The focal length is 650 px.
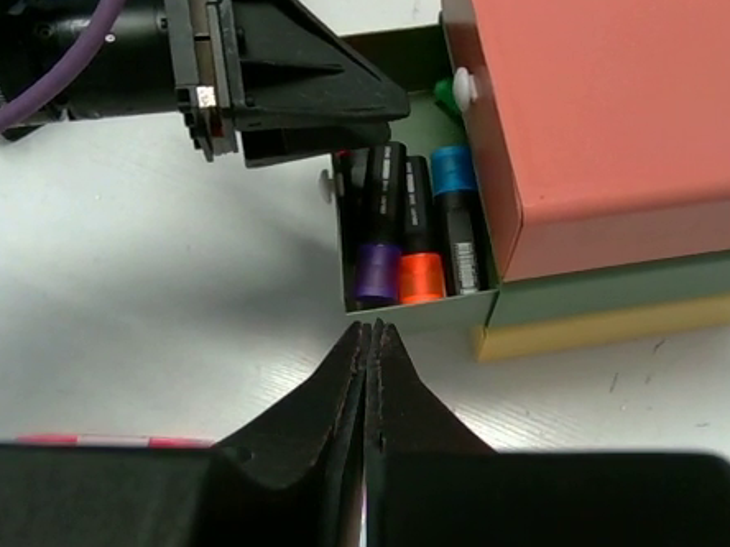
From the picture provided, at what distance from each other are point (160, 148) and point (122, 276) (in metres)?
0.115

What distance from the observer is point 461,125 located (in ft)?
1.426

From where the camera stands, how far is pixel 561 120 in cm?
26.5

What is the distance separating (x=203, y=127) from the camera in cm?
28.7

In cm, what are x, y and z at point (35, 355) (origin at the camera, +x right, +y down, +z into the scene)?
(-23.6, 5.9, 47.3)

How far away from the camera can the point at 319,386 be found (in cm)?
10.5

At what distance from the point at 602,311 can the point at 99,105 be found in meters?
0.286

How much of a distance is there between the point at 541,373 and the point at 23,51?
1.167 ft

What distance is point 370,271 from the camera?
373 mm

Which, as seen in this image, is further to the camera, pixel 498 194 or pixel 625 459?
pixel 498 194

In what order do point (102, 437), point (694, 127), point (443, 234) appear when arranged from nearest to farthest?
point (694, 127) → point (443, 234) → point (102, 437)

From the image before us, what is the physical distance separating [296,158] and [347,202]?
0.207 feet

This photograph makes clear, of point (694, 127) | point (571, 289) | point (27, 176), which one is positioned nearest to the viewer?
point (694, 127)

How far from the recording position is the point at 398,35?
1.309ft

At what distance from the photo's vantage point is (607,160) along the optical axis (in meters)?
0.257

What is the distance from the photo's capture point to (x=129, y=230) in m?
0.510

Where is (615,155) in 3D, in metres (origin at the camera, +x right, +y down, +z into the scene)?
(0.103, -0.049, 0.258)

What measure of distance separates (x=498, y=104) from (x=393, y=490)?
0.843 feet

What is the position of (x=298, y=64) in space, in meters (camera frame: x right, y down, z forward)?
(-0.029, -0.092, 0.284)

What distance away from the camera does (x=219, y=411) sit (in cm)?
44.9

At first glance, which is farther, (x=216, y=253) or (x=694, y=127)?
(x=216, y=253)

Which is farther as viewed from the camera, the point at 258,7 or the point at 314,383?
the point at 258,7

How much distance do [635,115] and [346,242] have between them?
0.547 feet
